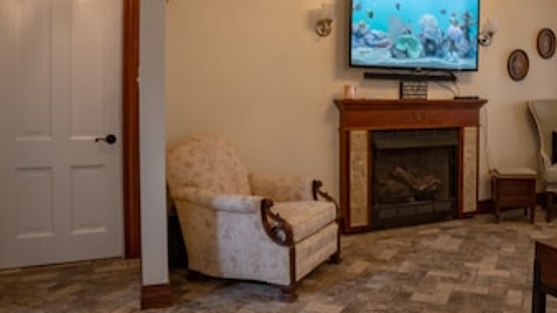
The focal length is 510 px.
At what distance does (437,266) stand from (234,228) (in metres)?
1.42

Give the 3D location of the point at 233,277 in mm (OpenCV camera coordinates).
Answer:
(-253, 734, 3283)

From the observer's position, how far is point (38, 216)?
387 centimetres

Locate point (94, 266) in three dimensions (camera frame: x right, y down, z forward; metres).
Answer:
(-1.22, 0.74, 3.85)

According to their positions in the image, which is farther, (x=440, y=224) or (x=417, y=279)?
(x=440, y=224)

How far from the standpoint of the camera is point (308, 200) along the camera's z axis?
3.69 meters

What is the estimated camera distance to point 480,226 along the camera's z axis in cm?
439

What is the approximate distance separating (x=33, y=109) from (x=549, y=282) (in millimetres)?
3371

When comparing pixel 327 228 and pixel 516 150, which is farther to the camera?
pixel 516 150

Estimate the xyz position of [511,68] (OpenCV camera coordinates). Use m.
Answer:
(2.38, -0.90, 4.85)

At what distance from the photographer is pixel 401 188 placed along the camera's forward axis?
4524 millimetres

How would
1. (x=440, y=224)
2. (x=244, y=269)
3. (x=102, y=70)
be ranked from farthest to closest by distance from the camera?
(x=440, y=224), (x=102, y=70), (x=244, y=269)

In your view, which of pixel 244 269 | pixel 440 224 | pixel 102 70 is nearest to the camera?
pixel 244 269

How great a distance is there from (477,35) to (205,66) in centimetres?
255

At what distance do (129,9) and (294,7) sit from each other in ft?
4.03

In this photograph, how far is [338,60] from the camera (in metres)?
4.31

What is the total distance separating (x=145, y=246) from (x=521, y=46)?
4.06 m

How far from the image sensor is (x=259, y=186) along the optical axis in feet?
12.6

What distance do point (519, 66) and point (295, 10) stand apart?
2465 millimetres

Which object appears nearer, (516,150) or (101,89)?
(101,89)

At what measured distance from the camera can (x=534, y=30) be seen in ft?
16.2

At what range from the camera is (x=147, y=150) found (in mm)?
2972

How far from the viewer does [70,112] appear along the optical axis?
3808 millimetres
